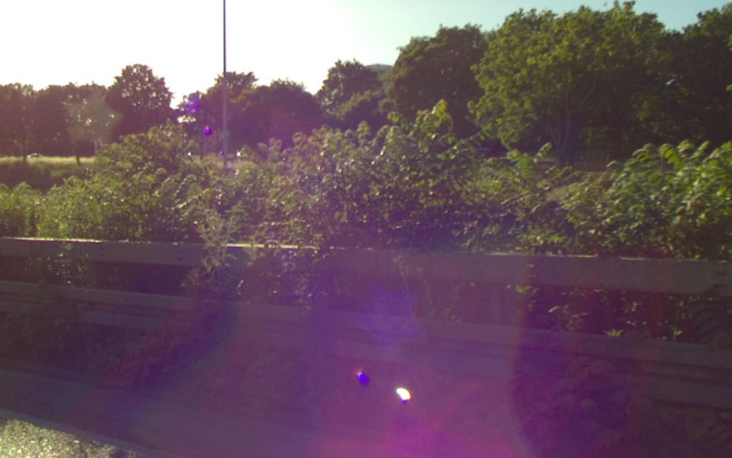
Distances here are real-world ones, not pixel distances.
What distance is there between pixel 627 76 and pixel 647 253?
5206 cm

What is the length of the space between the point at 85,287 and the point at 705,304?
15.9 feet

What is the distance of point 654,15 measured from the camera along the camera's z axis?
48.9m

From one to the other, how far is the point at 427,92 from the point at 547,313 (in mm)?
71853

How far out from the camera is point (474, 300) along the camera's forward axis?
235 inches

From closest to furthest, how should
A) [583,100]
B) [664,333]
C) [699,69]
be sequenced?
[664,333] < [583,100] < [699,69]

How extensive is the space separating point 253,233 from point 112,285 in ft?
4.63

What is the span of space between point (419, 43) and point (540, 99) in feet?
94.9

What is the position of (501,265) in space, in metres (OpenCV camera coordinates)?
(0.82, 0.21, 5.17)

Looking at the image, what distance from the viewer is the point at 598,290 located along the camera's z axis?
544 cm

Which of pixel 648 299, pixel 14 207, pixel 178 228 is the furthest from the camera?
pixel 14 207

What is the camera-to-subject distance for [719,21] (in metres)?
82.3

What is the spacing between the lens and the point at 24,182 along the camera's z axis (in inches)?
370

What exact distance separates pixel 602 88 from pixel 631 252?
165ft

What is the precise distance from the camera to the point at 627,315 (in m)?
5.51

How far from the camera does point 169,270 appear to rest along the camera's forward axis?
727 cm

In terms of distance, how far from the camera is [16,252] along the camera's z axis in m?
7.82

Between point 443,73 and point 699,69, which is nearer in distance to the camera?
point 443,73

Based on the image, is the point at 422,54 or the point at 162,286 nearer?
the point at 162,286

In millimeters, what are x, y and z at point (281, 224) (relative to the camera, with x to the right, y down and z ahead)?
(-810, -44, 7517)

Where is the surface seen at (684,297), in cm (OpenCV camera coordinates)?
(203, 42, 559)

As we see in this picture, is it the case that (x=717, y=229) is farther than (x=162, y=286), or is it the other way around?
(x=162, y=286)

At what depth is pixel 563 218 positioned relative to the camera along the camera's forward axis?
5.92 metres
